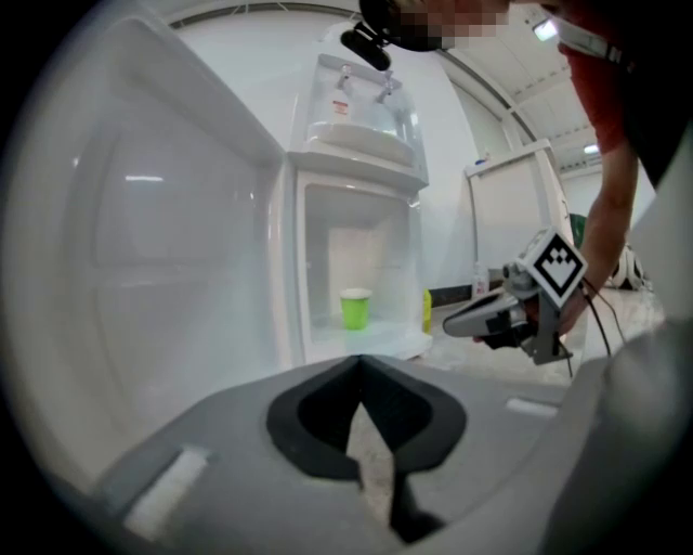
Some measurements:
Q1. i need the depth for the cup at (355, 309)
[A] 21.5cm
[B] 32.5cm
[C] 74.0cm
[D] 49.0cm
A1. B

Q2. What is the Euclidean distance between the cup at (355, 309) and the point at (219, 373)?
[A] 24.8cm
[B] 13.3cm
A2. A

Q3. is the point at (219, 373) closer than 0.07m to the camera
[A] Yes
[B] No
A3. B

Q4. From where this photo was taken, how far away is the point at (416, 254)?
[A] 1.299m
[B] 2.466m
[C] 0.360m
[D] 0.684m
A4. C

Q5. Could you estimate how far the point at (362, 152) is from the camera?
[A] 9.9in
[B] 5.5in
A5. A

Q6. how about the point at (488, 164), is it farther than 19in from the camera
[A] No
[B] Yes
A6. B

